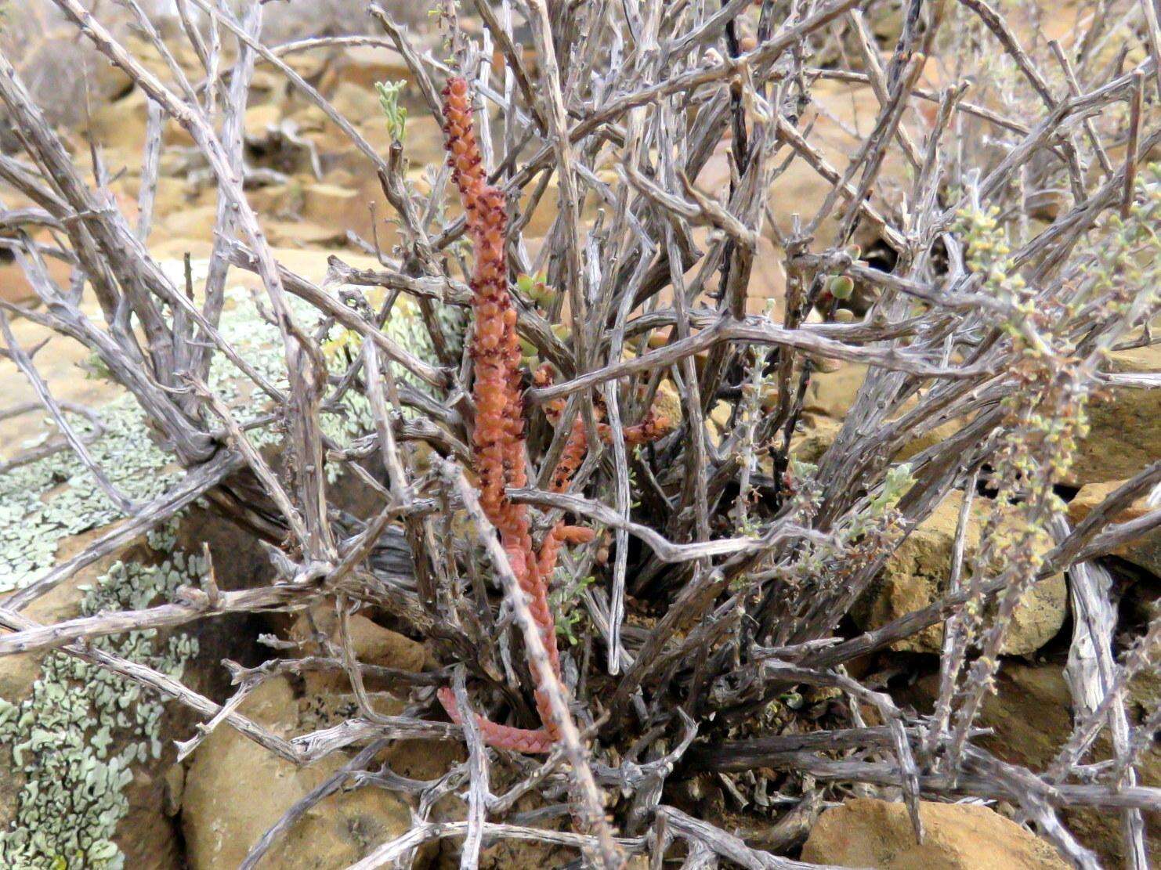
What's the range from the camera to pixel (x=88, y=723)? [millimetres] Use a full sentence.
In camera coordinates, pixel (x=88, y=723) has a depth of 384 millimetres.

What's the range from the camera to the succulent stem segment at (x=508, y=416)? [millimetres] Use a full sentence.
In camera coordinates, the succulent stem segment at (x=508, y=416) has a depth of 308 millimetres.

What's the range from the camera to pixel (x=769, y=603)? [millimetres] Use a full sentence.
In camera coordinates, pixel (x=769, y=603) has a depth of 375 millimetres.

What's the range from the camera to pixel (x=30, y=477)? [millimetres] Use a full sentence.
In camera coordinates, pixel (x=30, y=477) has a depth of 450 millimetres.

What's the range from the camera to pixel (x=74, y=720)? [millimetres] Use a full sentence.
In camera coordinates, pixel (x=74, y=720) has a depth of 382 millimetres.

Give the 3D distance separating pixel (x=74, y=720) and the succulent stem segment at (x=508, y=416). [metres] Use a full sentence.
The Euclidean distance from pixel (x=74, y=720) to the succulent stem segment at (x=508, y=416) measures 0.190 metres.

